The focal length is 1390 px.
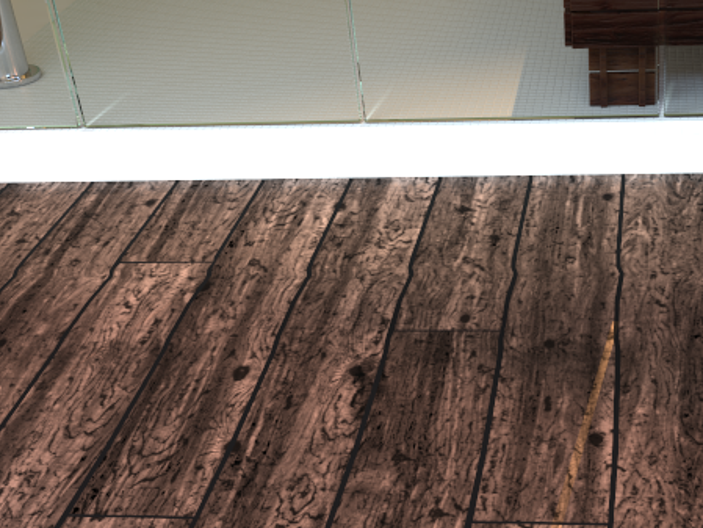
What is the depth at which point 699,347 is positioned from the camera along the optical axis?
246 centimetres

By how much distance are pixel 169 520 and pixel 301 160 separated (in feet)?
4.37

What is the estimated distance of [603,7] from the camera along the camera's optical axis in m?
3.02

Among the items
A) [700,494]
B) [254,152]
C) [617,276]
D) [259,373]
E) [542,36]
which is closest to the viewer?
[700,494]

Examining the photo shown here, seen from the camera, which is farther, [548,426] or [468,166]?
[468,166]

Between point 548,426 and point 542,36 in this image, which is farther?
point 542,36

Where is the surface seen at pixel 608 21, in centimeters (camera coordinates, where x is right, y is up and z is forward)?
(56, 53, 304)

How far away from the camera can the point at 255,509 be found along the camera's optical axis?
216 cm

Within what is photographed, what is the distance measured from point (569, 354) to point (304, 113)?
1077 millimetres

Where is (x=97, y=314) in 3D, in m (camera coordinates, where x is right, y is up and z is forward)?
(-0.50, -0.10, 2.81)

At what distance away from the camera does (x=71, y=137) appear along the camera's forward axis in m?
3.40

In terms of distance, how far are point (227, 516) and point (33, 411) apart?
520mm

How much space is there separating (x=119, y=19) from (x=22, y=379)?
1004mm

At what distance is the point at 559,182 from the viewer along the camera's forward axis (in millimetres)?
3178

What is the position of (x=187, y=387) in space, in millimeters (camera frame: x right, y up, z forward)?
(-294, -223, 2514)

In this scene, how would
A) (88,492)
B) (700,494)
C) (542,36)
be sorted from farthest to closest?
1. (542,36)
2. (88,492)
3. (700,494)

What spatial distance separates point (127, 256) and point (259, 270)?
1.04 feet

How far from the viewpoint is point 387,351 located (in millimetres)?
2556

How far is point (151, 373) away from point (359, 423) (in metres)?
0.45

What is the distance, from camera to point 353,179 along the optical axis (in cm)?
331

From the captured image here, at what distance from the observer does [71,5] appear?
3.25 metres

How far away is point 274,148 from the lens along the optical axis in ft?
10.9

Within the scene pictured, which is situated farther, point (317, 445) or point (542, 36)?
point (542, 36)
